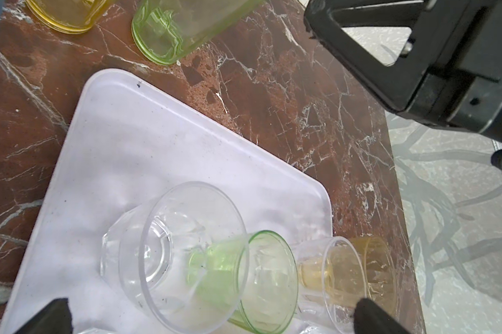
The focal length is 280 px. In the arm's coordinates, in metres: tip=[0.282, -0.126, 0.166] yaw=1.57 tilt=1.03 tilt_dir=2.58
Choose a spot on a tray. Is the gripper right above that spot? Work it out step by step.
Tray: at (145, 149)
Going straight down, the gripper lands at: (75, 289)
Gap right in the image ~ 0.044 m
Gap up in the image ~ 0.111 m
Image right, in the arm's axes = (cos(yaw), sin(yaw)) = (cos(1.57), sin(1.57)) = (0.001, 1.000)
Image up, in the arm's axes = (-sin(yaw), cos(yaw)) = (-1.000, 0.001)
Move = gap right * image right + gap up * image up = 0.044 * (0.001, 1.000) + 0.111 * (-1.000, 0.001) = (-0.111, 0.044) m
Goal = tip + move = (0.282, -0.126) + (-0.111, 0.044) = (0.171, -0.082) m
Length of the move = sqrt((-0.111)**2 + 0.044**2) = 0.119 m
Lined up (within 0.02 m)? 0.119 >= 0.02, so no
